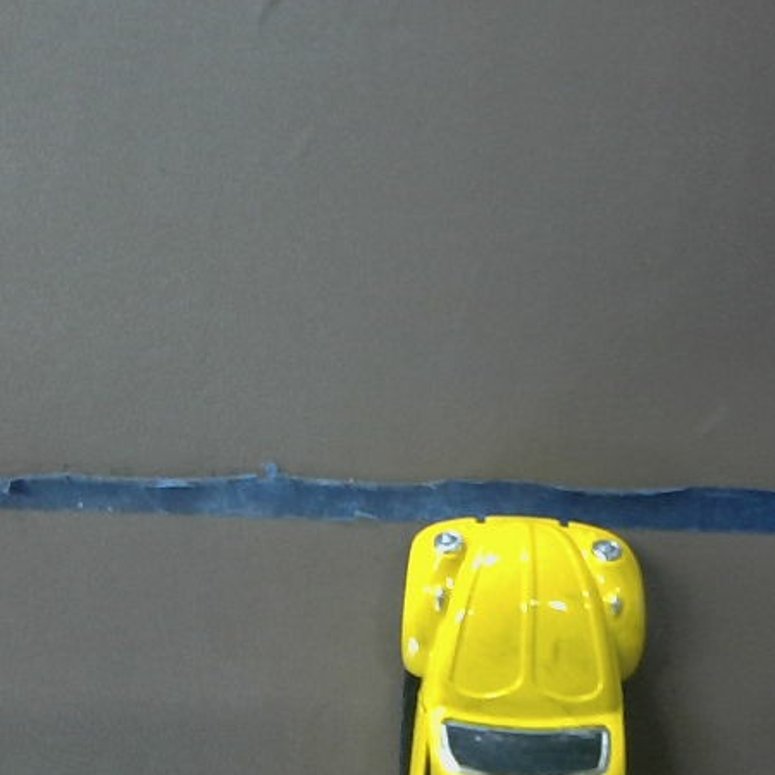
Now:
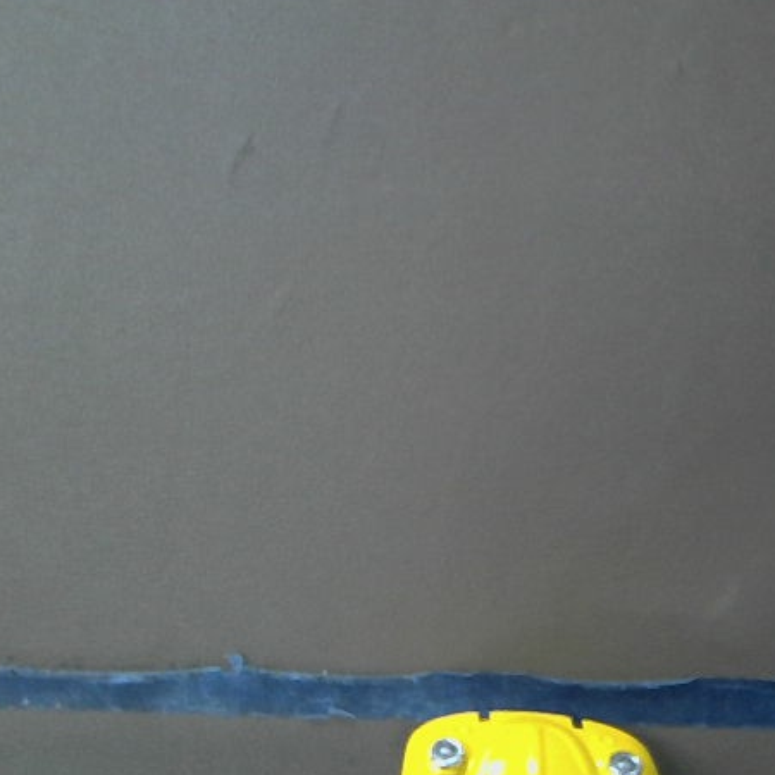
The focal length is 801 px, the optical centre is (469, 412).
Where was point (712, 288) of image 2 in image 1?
[706, 131]
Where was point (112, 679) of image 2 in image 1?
[159, 484]
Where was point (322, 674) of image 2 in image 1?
[349, 481]
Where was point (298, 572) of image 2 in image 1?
[326, 390]
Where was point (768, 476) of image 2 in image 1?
[757, 304]
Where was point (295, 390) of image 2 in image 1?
[321, 224]
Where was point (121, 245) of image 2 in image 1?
[159, 91]
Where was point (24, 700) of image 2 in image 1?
[79, 503]
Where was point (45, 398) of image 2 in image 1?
[93, 231]
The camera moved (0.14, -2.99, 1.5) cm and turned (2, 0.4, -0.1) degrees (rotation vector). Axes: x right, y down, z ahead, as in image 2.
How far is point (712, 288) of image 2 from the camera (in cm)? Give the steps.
In image 1: (706, 131)
Lens distortion: small
With the camera's turn undone = (706, 131) rotated by (-2, -0.4, 0.1) degrees = (698, 163)
Shift in y = 163 - 288 = -125 px
Pixels from centre = 163 - 412 = -249 px
Depth = (focal length * move down - pixels from centre * move ahead) / shift = (801 * (-2.99) - (-249) * 1.5) / (-125) = (-2394.99 - (-373.5)) / (-125) = -2021.49 / (-125) = 16.2 cm
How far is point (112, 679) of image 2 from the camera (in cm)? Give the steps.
In image 1: (159, 484)
Lens distortion: small
With the camera's turn undone = (159, 484) rotated by (-2, -0.4, 0.1) degrees = (151, 512)
Shift in y = 512 - 679 = -167 px
Pixels from centre = 512 - 412 = 100 px
Depth = (focal length * move down - pixels from centre * move ahead) / shift = (801 * (-2.99) - 100 * 1.5) / (-167) = (-2394.99 - 150) / (-167) = -2544.99 / (-167) = 15.2 cm
